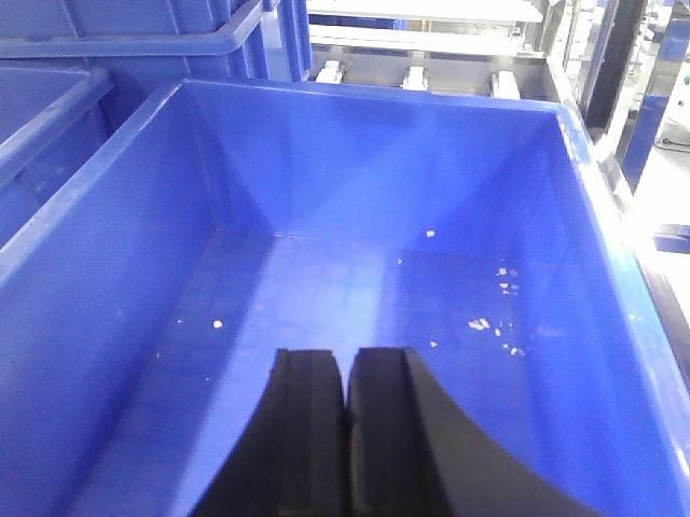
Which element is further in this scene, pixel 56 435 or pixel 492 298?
pixel 492 298

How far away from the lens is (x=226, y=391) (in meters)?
0.423

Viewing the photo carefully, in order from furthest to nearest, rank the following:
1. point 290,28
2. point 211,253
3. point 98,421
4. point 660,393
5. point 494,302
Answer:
1. point 290,28
2. point 211,253
3. point 494,302
4. point 98,421
5. point 660,393

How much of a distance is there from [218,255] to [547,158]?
0.321 m

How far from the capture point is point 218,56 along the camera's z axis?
482 millimetres

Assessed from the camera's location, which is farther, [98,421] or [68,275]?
[98,421]

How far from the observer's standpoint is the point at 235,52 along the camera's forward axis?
0.503 m

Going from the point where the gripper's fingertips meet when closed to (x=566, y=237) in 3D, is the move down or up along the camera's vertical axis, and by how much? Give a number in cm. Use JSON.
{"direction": "up", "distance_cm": 3.0}

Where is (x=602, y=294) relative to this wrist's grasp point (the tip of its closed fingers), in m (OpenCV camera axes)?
(0.145, 0.002, 0.185)

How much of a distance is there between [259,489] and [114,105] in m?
0.508

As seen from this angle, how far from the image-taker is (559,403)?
0.362m

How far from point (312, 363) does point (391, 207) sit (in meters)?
0.424

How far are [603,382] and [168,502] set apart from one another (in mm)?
281

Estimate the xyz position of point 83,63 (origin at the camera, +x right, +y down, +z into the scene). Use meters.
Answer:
(-0.240, -0.160, 0.494)

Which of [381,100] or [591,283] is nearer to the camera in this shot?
[591,283]

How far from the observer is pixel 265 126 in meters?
0.489

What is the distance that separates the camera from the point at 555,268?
0.395 m

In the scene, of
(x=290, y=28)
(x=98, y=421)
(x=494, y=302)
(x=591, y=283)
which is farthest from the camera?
(x=290, y=28)

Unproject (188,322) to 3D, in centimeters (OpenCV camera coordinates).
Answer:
(-14.0, 7.5, 47.6)

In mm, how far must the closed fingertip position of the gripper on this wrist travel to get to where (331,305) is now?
377

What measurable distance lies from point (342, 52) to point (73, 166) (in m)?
0.580

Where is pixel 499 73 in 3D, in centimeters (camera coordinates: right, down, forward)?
(25.9, -27.9, 91.4)

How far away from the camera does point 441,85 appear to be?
933 millimetres

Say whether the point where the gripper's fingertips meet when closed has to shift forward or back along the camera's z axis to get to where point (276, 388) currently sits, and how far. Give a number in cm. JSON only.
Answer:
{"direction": "back", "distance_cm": 2.4}

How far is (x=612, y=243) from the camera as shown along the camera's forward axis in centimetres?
31.5

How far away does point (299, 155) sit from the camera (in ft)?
1.647

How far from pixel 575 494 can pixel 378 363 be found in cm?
27.2
